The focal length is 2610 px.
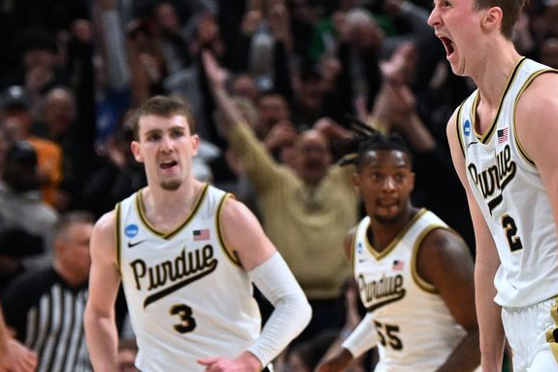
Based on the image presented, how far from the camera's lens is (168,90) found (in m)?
23.1

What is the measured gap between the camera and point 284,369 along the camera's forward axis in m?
18.8

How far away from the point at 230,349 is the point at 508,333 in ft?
9.82

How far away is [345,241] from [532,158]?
5232 millimetres

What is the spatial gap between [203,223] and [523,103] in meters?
3.66

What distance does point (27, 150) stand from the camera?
1895 centimetres

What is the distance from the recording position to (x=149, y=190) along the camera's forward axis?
1198cm

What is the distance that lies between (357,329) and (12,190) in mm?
6628

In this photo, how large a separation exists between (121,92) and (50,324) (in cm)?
680

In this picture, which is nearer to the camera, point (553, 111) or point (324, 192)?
point (553, 111)

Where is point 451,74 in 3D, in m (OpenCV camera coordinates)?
(1.39, -0.90, 20.93)

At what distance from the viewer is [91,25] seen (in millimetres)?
25796

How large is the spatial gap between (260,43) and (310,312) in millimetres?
12793

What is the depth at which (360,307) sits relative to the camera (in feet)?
60.5

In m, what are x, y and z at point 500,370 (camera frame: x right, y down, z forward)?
(0.79, 0.65, 9.25)

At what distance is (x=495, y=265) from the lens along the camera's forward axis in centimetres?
928

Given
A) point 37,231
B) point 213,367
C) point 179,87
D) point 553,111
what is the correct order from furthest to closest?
1. point 179,87
2. point 37,231
3. point 213,367
4. point 553,111

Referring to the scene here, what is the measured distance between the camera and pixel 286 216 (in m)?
19.8

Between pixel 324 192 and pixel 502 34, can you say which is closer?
pixel 502 34

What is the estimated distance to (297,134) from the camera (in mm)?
21502

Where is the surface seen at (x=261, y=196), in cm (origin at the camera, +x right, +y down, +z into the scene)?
(-13, 8, 2000)

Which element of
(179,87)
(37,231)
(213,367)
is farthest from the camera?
(179,87)

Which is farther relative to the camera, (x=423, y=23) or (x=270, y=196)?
(x=423, y=23)
